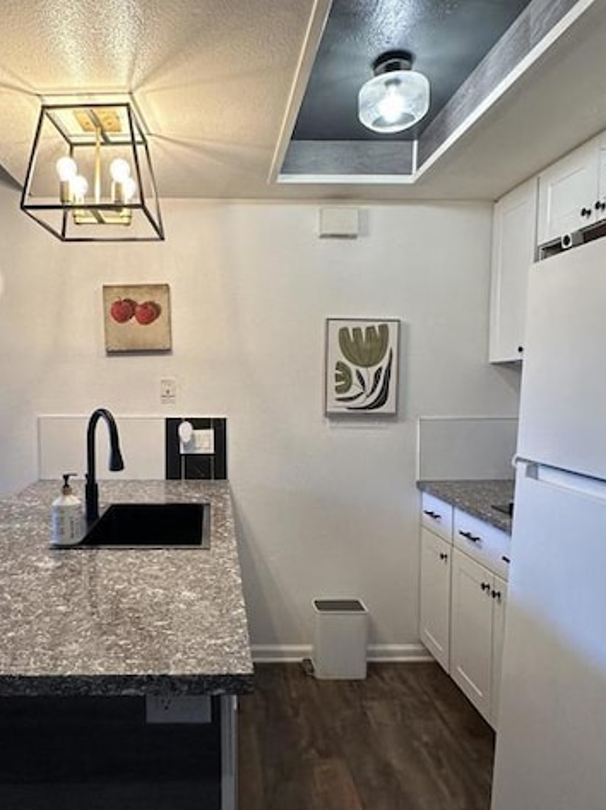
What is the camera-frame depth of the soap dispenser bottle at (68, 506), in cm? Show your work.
Edges: (68, 473), (68, 547)
Physical span across the line of sight: about 21.0 cm
Apparent span = 547 - 473 = 74 px
Focal length: about 590 px
Depth = focal length * physical span / apparent span = 590 * 21.0 / 74 = 167.4 cm
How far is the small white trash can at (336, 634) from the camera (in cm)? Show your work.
Edges: (340, 598), (340, 681)
Physical span across the line of sight: about 39.4 cm
Apparent span = 681 - 598 = 83 px
Depth = focal length * physical span / apparent span = 590 * 39.4 / 83 = 280.1 cm
